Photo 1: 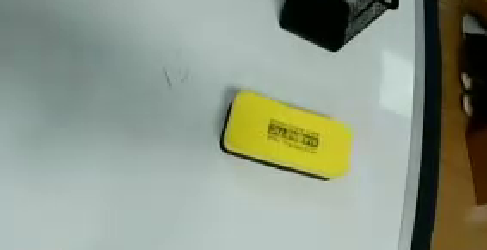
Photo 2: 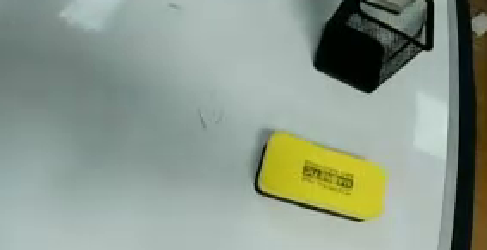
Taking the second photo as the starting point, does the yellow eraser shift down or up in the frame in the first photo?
up
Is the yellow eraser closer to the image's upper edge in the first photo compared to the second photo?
yes
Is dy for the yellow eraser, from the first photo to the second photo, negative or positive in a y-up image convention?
negative
